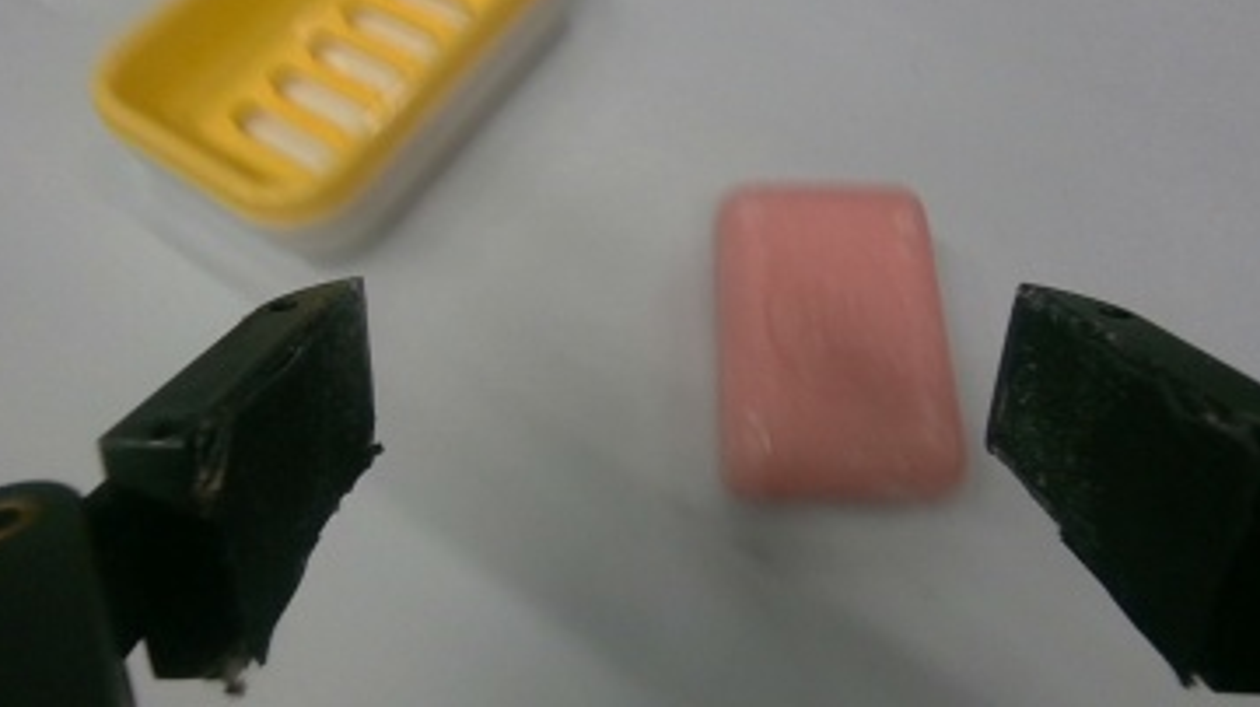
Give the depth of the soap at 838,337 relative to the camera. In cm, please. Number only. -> 18
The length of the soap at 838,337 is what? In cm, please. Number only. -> 8
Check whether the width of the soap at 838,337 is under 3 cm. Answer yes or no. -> No
